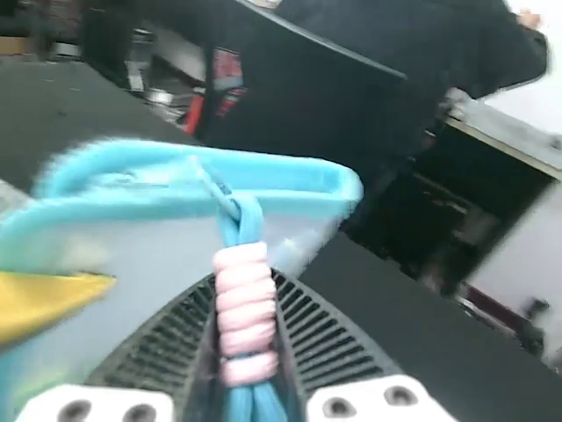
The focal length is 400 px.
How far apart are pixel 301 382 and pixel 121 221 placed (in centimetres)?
8.4

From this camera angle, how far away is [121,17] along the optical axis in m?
2.068

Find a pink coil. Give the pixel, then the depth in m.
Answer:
(244, 308), 0.110 m

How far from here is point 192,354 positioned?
0.298ft

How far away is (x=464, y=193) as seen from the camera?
150.5 cm

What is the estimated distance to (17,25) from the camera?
5.523 feet

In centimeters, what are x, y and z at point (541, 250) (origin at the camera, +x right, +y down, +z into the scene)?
(101.1, 16.4, 152.0)

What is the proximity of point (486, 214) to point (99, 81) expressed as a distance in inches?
54.11

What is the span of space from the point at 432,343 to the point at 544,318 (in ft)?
4.960

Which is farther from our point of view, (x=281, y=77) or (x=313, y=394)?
(x=281, y=77)

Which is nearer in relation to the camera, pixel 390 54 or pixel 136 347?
pixel 136 347

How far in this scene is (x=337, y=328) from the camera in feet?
0.325

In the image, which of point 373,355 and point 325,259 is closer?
point 373,355

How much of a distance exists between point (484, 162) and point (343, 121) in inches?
35.16

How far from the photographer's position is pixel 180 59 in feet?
8.573

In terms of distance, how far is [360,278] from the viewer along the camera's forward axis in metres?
0.442

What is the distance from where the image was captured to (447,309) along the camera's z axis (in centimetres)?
44.6

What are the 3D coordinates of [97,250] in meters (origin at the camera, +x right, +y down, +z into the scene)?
(-0.062, 0.015, 0.140)
